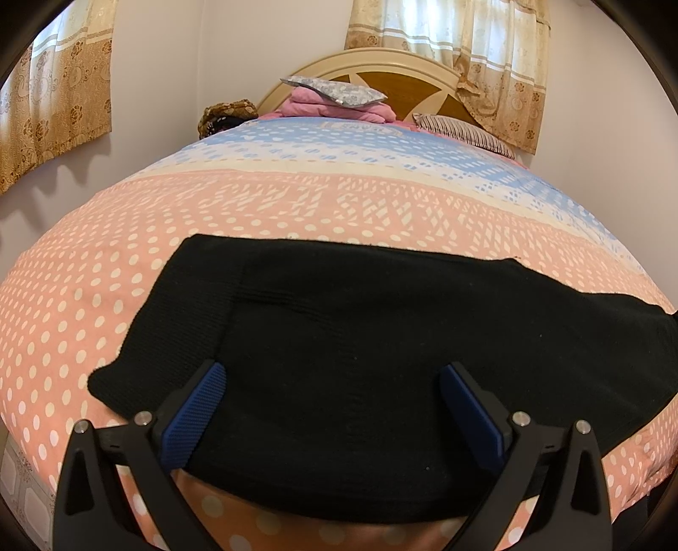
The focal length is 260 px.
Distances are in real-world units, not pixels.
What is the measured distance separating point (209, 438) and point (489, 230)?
32.8cm

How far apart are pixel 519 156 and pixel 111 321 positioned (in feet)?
7.660

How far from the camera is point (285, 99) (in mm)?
1365

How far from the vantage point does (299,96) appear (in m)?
1.028

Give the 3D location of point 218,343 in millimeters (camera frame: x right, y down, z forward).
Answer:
(-52, 24, 110)

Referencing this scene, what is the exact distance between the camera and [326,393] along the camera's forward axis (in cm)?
10.0

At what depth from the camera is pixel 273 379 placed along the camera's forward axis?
4.05 inches

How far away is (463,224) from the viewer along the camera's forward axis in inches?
10.49

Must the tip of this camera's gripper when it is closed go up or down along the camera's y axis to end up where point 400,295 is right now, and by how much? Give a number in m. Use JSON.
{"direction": "up", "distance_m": 0.032}

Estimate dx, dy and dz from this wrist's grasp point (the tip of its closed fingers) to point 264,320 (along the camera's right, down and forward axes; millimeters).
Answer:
(-32, -21, -8)

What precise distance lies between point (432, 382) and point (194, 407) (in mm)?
97

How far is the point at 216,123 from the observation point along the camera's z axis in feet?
3.989

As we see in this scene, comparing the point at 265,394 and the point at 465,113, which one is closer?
the point at 265,394

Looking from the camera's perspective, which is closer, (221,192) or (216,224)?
(216,224)

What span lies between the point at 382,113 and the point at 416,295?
4.448 feet

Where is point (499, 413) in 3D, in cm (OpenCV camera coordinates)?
(5.5, 4.0, 6.6)

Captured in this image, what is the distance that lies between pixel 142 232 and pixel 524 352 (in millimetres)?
307

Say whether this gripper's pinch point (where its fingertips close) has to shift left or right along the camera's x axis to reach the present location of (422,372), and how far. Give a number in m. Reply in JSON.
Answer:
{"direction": "right", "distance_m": 0.041}

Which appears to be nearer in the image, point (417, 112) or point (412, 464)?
point (412, 464)

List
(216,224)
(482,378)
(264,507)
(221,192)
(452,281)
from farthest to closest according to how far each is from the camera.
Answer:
1. (221,192)
2. (216,224)
3. (452,281)
4. (482,378)
5. (264,507)

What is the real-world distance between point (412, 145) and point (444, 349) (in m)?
0.776

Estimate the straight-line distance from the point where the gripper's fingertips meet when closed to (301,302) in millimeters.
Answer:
32

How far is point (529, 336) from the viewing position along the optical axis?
126mm

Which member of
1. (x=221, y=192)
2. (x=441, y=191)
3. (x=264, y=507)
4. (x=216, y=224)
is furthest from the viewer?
(x=441, y=191)

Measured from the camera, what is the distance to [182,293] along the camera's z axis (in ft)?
0.416

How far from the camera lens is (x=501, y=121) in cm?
124.5

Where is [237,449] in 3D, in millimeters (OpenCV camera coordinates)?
(-35, 58, 79)
